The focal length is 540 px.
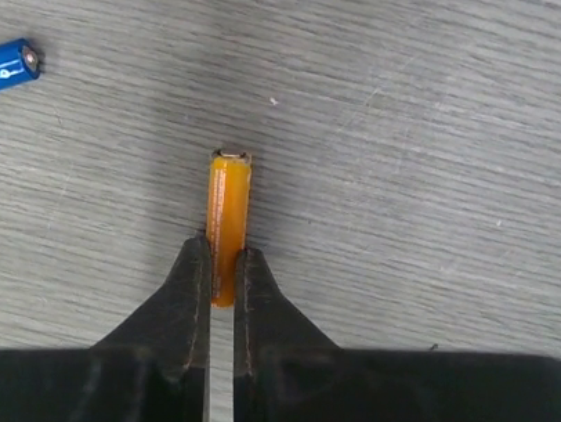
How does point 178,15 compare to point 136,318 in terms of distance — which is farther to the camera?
point 178,15

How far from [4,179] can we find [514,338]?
0.151 m

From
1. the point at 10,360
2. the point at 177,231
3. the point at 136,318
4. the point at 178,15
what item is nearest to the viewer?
the point at 10,360

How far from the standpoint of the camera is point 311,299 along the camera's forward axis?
0.157 m

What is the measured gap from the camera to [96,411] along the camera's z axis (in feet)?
0.105

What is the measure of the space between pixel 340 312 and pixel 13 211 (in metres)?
0.096

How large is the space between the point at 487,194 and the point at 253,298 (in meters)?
0.078

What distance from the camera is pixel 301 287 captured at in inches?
6.11

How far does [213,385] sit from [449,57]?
0.309 feet

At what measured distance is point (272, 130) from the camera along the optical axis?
0.138 m

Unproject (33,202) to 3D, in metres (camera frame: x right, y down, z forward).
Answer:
(-0.067, -0.002, 0.142)

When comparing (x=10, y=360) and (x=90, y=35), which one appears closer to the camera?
(x=10, y=360)

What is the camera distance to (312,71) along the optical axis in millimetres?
133

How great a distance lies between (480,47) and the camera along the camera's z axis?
133 mm

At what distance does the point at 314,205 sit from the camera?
0.480 feet

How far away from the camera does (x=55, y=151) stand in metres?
0.137

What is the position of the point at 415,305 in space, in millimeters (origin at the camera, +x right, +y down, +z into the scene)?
(38, 27, 159)

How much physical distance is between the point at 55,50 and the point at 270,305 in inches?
3.26

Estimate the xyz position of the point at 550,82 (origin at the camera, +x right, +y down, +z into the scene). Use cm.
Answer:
(6.6, -3.2, 13.7)

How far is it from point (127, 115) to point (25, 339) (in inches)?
3.02

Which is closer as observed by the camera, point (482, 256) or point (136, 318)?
point (136, 318)

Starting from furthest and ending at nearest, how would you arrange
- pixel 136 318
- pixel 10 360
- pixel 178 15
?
pixel 178 15, pixel 136 318, pixel 10 360

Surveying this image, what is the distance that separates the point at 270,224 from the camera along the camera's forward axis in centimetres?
14.8
